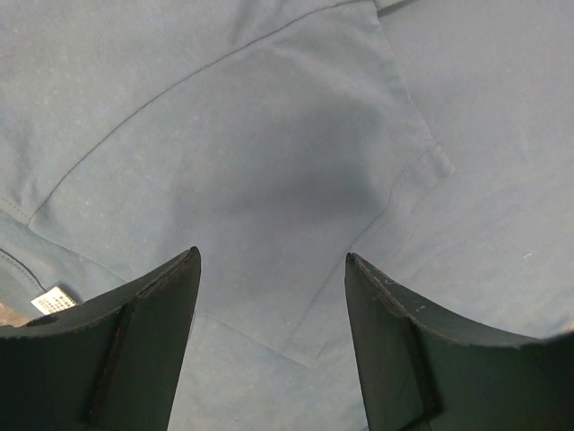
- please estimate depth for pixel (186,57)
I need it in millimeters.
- The camera is 197 millimeters from pixel (186,57).
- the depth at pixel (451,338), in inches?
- That's 2.4 inches.
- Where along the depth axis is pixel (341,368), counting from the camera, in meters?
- 0.268 meters, roughly.
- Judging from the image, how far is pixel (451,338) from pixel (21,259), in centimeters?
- Estimated: 23.9 centimeters.
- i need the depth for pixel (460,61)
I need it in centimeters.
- Maybe 22.6 centimeters.
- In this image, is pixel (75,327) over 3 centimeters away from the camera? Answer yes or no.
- Yes
